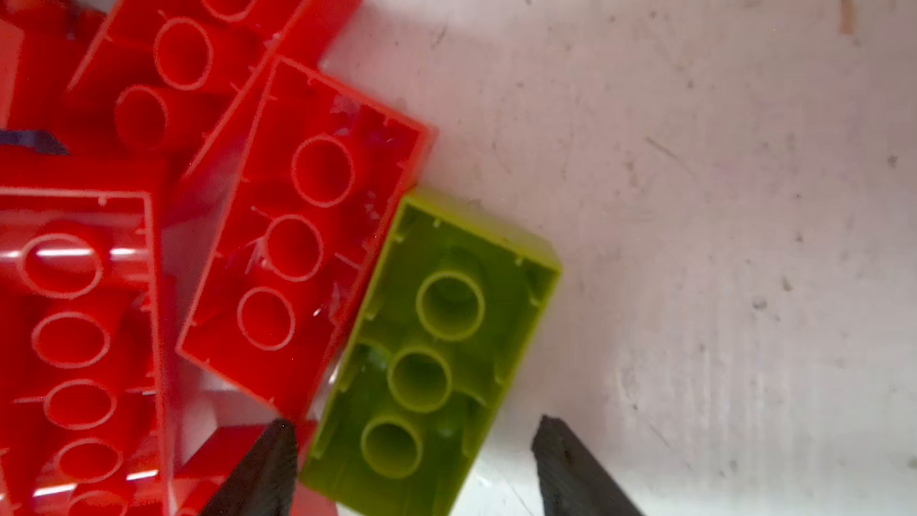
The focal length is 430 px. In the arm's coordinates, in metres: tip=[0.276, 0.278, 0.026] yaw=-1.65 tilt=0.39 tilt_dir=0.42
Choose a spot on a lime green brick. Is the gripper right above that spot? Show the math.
Lime green brick: pixel (434, 366)
Going straight down, the gripper lands at: (421, 444)
Offset right in the picture ≈ 0.002 m
Offset up in the picture ≈ 0.015 m
Picture right, in the arm's axes = (cos(yaw), sin(yaw)) = (cos(-1.65), sin(-1.65)) = (-0.079, -0.997)
Picture up, in the arm's axes = (-sin(yaw), cos(yaw)) = (0.997, -0.079)
Move = offset right × picture right + offset up × picture up = 0.002 × (-0.079, -0.997) + 0.015 × (0.997, -0.079) = (0.015, -0.003) m
New position = tip + move = (0.276, 0.278) + (0.015, -0.003) = (0.291, 0.275) m
Distance to move = √(0.015² + (-0.003)²) = 0.015 m
Lined up (within 0.02 m)? 0.015 < 0.02, so yes
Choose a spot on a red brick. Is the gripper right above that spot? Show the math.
Red brick: pixel (305, 225)
Going straight down, the gripper lands at: (421, 444)
Offset right in the picture ≈ -0.027 m
Offset up in the picture ≈ 0.044 m
Picture right, in the arm's axes = (cos(yaw), sin(yaw)) = (cos(-1.65), sin(-1.65)) = (-0.079, -0.997)
Picture up, in the arm's axes = (-sin(yaw), cos(yaw)) = (0.997, -0.079)
Move = offset right × picture right + offset up × picture up = -0.027 × (-0.079, -0.997) + 0.044 × (0.997, -0.079) = (0.046, 0.023) m
New position = tip + move = (0.276, 0.278) + (0.046, 0.023) = (0.322, 0.301) m
Distance to move = √(0.046² + 0.023²) = 0.051 m
Lined up (within 0.02 m)? 0.051 ≥ 0.02, so no
